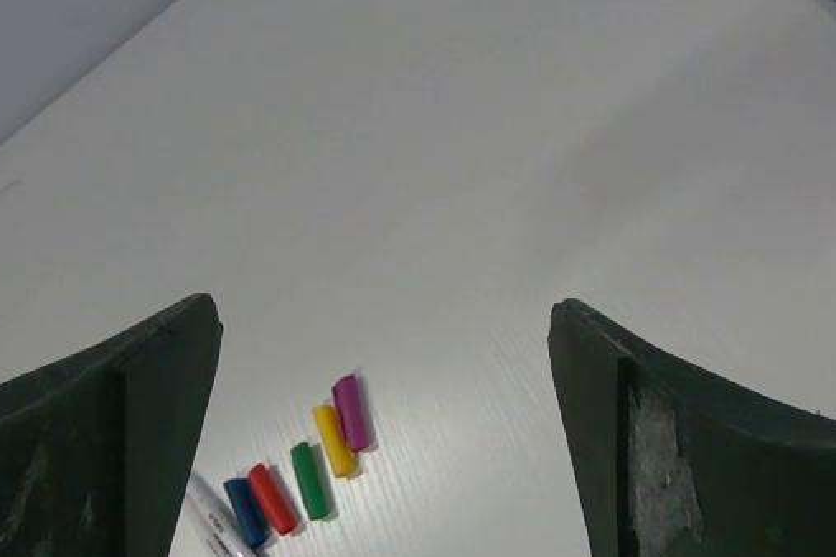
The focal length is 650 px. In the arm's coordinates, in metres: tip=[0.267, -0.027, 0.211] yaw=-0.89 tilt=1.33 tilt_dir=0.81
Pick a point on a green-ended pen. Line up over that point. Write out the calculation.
Green-ended pen: at (314, 495)
Spot straight below the gripper: (590, 419)
Gap right in the image ~ -0.154 m
Gap up in the image ~ -0.033 m
Image right, in the arm's axes = (cos(yaw), sin(yaw)) = (cos(-0.89), sin(-0.89)) = (0.629, -0.777)
Image up, in the arm's axes = (-sin(yaw), cos(yaw)) = (0.777, 0.629)
Move = gap right * image right + gap up * image up = -0.154 * (0.629, -0.777) + (-0.033) * (0.777, 0.629) = (-0.123, 0.099) m
Target = tip + move = (0.267, -0.027) + (-0.123, 0.099) = (0.144, 0.072) m
Distance to move = sqrt((-0.123)**2 + 0.099**2) = 0.158 m
Already lined up (within 0.02 m)? 0.158 >= 0.02, so no
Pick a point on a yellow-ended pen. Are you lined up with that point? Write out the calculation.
Yellow-ended pen: at (342, 458)
Spot straight below the gripper: (590, 419)
Gap right in the image ~ -0.136 m
Gap up in the image ~ -0.014 m
Image right, in the arm's axes = (cos(yaw), sin(yaw)) = (cos(-0.89), sin(-0.89)) = (0.629, -0.777)
Image up, in the arm's axes = (-sin(yaw), cos(yaw)) = (0.777, 0.629)
Move = gap right * image right + gap up * image up = -0.136 * (0.629, -0.777) + (-0.014) * (0.777, 0.629) = (-0.096, 0.097) m
Target = tip + move = (0.267, -0.027) + (-0.096, 0.097) = (0.171, 0.070) m
Distance to move = sqrt((-0.096)**2 + 0.097**2) = 0.136 m
Lined up (within 0.02 m)? 0.136 >= 0.02, so no
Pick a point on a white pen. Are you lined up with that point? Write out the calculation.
White pen: at (203, 500)
Spot straight below the gripper: (590, 419)
Gap right in the image ~ -0.235 m
Gap up in the image ~ -0.036 m
Image right, in the arm's axes = (cos(yaw), sin(yaw)) = (cos(-0.89), sin(-0.89)) = (0.629, -0.777)
Image up, in the arm's axes = (-sin(yaw), cos(yaw)) = (0.777, 0.629)
Move = gap right * image right + gap up * image up = -0.235 * (0.629, -0.777) + (-0.036) * (0.777, 0.629) = (-0.176, 0.160) m
Target = tip + move = (0.267, -0.027) + (-0.176, 0.160) = (0.091, 0.133) m
Distance to move = sqrt((-0.176)**2 + 0.160**2) = 0.238 m
Lined up (within 0.02 m)? 0.238 >= 0.02, so no
